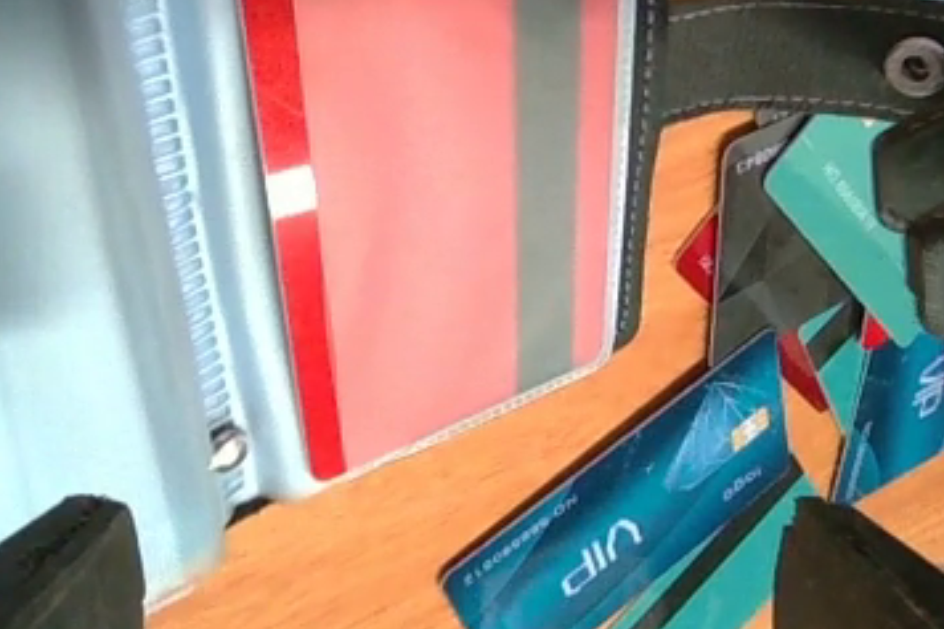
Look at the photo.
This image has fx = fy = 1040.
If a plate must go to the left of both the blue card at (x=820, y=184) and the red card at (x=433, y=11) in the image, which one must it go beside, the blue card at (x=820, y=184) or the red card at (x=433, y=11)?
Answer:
the red card
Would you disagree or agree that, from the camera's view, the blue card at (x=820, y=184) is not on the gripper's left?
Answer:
agree
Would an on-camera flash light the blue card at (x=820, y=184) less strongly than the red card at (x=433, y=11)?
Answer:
yes
